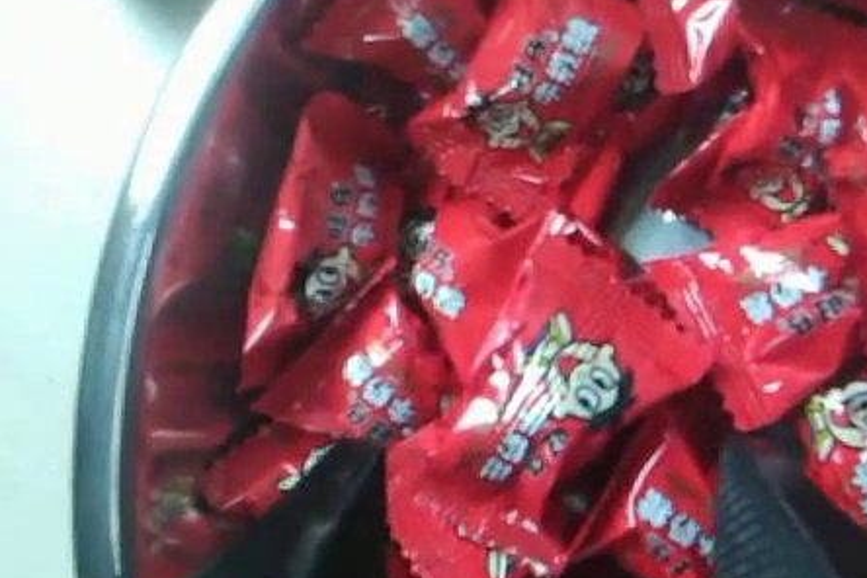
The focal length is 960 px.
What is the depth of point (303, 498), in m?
0.098
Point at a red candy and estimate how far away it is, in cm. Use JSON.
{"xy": [340, 198], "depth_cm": 15.0}
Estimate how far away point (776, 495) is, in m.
0.098
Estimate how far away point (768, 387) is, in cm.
14.1
